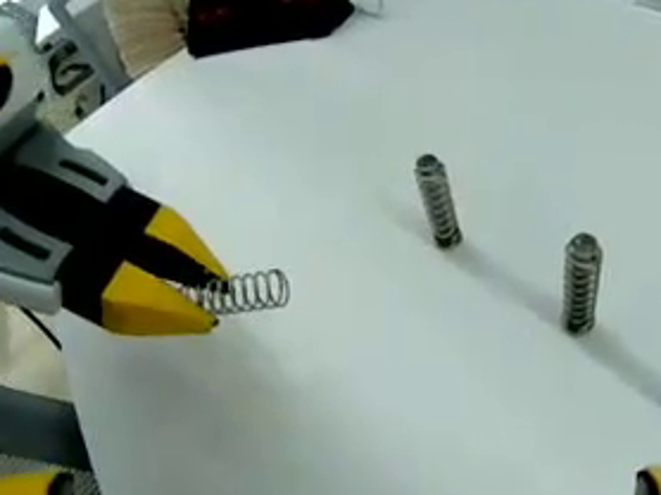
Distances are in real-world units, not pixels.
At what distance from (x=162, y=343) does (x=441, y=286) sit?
6.78 inches

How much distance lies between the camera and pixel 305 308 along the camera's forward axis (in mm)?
276

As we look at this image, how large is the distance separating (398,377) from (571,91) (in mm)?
242

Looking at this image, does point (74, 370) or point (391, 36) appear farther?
point (391, 36)

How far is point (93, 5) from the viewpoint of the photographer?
96.8 cm

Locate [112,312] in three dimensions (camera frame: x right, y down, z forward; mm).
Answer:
(-87, 26, 185)

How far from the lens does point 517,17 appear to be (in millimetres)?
413

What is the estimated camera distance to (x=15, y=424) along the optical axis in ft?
0.833

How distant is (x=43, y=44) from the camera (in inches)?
63.17

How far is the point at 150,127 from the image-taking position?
1.702ft

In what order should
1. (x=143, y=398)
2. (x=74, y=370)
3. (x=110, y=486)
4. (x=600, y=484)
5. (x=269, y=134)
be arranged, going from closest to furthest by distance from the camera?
1. (x=600, y=484)
2. (x=110, y=486)
3. (x=143, y=398)
4. (x=74, y=370)
5. (x=269, y=134)

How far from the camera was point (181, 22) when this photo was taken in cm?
76.7

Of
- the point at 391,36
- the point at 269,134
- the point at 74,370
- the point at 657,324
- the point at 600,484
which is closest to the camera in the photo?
the point at 600,484

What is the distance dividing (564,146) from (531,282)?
10.7 centimetres

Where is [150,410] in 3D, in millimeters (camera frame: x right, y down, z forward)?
(-104, 94, 265)

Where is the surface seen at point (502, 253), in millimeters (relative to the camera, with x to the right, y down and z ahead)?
(91, 3, 253)

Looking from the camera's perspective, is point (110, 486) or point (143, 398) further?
point (143, 398)

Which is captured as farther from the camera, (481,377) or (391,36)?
(391,36)

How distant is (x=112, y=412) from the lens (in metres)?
0.273

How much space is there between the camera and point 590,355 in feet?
0.652

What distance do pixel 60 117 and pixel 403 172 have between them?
137.29 inches

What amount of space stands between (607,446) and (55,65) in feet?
7.321

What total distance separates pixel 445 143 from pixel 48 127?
0.805ft
